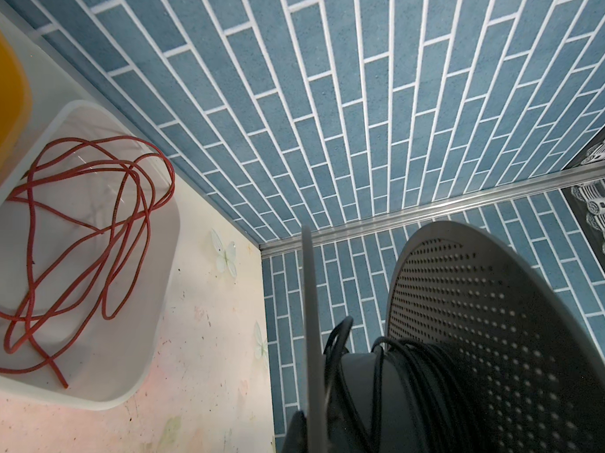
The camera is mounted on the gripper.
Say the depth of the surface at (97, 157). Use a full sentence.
The camera is separated from the surface at (97, 157) by 33.5 cm.
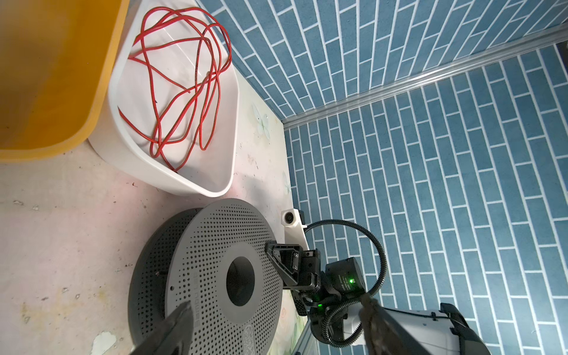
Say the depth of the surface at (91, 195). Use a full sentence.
The camera is separated from the surface at (91, 195) by 18.8 cm.
